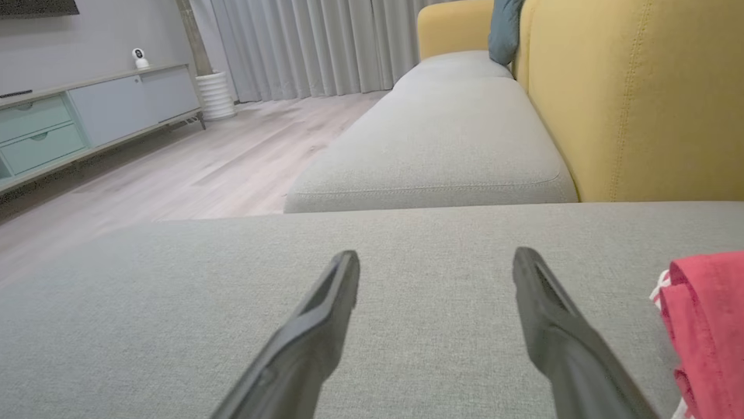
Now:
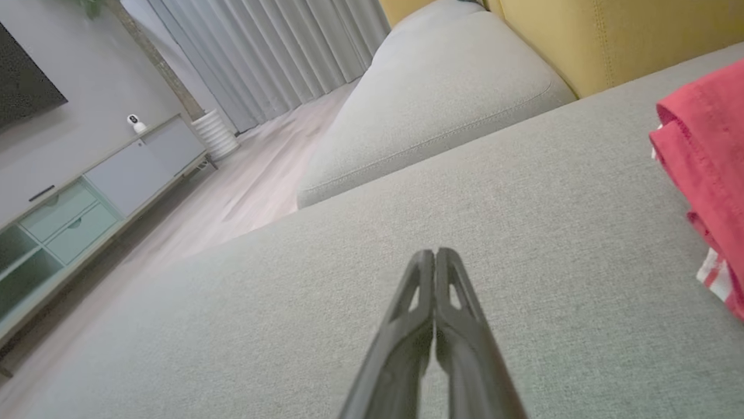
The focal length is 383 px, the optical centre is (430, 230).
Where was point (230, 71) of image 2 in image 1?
[252, 41]
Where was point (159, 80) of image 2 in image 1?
[179, 25]
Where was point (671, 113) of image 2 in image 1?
[684, 277]
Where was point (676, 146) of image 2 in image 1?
[683, 309]
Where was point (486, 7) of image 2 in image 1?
[514, 75]
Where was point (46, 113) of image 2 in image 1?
[52, 18]
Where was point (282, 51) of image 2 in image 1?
[309, 42]
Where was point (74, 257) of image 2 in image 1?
[25, 170]
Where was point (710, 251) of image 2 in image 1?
[681, 403]
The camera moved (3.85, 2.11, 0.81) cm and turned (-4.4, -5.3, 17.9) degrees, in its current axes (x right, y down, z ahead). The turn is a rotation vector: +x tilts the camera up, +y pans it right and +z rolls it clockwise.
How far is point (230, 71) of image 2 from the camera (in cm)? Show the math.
In image 1: (252, 41)
Lens distortion: small
Corrected for the turn = (252, 41) rotated by (4.4, 5.3, -17.9) degrees = (235, 72)
Disparity in x = 235 − 230 = 5 px, too small to triangulate
Depth ≈ 370.7 cm
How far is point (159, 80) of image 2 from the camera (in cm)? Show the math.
In image 1: (179, 25)
Lens distortion: small
Corrected for the turn = (179, 25) rotated by (4.4, 5.3, -17.9) degrees = (166, 81)
Disparity in x = 166 − 159 = 7 px, too small to triangulate
Depth ≈ 317.2 cm
